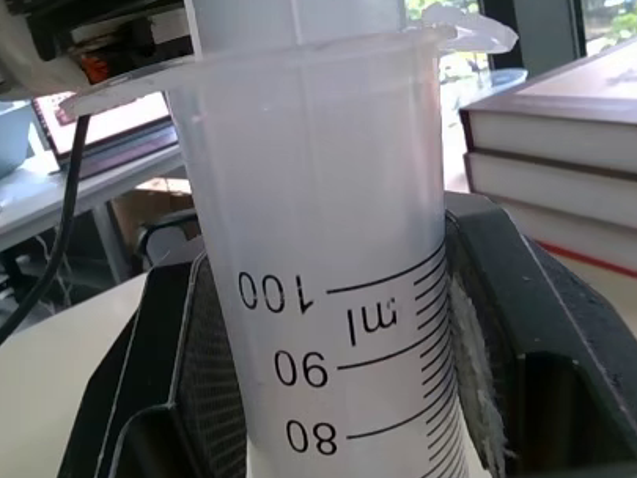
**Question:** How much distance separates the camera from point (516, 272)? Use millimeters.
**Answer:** It's 72mm away.

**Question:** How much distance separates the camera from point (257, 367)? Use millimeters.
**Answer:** It's 80mm away.

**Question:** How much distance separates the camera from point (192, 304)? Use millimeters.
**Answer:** It's 76mm away.

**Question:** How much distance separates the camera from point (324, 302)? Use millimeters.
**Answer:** It's 73mm away.

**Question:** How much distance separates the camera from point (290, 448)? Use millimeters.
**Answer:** It's 83mm away.

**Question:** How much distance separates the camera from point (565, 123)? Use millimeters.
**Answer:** It's 419mm away.

